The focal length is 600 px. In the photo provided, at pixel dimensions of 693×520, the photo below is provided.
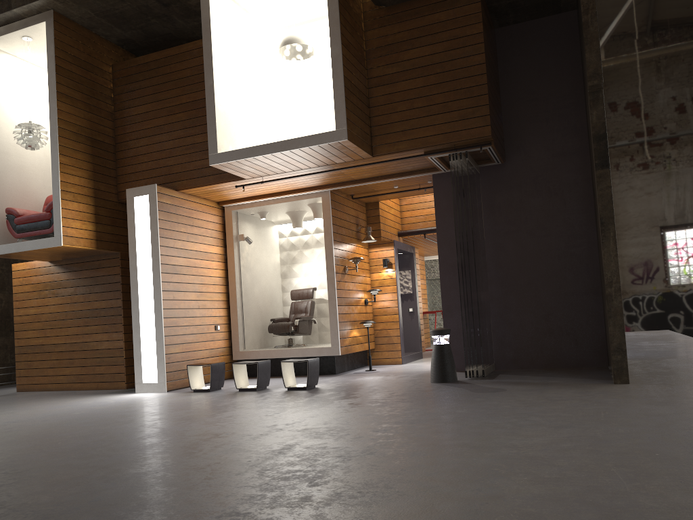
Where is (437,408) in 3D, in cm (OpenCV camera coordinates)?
(84, 110, 555)

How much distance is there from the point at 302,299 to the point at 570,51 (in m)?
6.07

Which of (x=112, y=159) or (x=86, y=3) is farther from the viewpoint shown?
(x=112, y=159)

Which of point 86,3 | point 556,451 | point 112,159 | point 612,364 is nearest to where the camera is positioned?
point 556,451

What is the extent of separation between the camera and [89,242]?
9175mm

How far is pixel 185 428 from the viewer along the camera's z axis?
17.6ft

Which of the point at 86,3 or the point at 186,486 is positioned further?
the point at 86,3

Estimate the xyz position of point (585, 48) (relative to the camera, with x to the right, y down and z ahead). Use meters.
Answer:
(2.57, -2.60, 6.45)

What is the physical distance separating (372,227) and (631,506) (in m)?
9.05

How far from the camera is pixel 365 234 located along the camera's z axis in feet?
36.8

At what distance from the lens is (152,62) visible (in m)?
9.61

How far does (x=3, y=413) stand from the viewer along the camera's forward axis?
7.46 m

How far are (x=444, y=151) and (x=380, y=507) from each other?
234 inches

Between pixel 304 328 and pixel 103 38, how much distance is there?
5870 millimetres

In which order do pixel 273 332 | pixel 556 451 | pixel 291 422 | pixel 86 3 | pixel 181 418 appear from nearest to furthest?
pixel 556 451
pixel 291 422
pixel 181 418
pixel 86 3
pixel 273 332

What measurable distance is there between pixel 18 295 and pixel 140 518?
30.2 feet

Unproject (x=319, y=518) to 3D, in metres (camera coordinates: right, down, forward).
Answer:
(-0.12, 1.01, 2.65)

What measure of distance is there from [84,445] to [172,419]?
1211 mm

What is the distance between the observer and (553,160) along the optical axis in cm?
861

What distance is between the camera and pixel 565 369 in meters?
8.31

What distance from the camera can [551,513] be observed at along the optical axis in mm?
2515

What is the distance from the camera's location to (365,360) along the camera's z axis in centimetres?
1119

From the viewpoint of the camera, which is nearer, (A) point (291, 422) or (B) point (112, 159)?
(A) point (291, 422)
